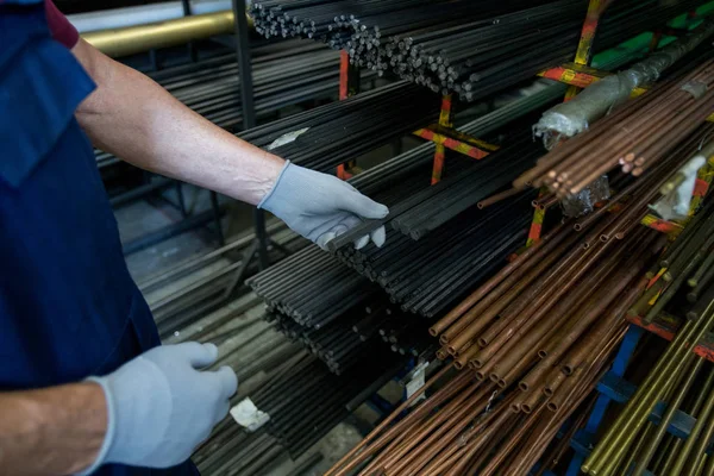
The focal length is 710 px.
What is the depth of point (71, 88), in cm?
76.9
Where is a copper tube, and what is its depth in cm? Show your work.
Position in the image: (544, 306)
Edge pixels: (496, 364), (643, 231)
Size in the image = √((643 − 496)² + (364 − 231)²) = 198 px
True size ≈ 28.9 cm
Depth = focal length × true size ÷ size in the image = 710 × 28.9 ÷ 198 = 103.6 cm
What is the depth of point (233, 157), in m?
1.000
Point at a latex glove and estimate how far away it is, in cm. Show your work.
Position in the image: (163, 405)
Edge pixels: (83, 473), (217, 357)
Size in the image = √((217 − 83)² + (473 − 357)²) = 177 px
True size ≈ 20.2 cm
Depth = focal length × true size ÷ size in the image = 710 × 20.2 ÷ 177 = 81.0 cm
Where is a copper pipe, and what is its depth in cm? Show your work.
Position in the image: (502, 299)
Edge pixels: (450, 345), (574, 236)
Size in the image = √((574 − 450)² + (345 − 236)²) = 165 px
True size ≈ 24.7 cm
Depth = focal length × true size ÷ size in the image = 710 × 24.7 ÷ 165 = 106.3 cm
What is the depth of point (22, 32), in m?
0.741
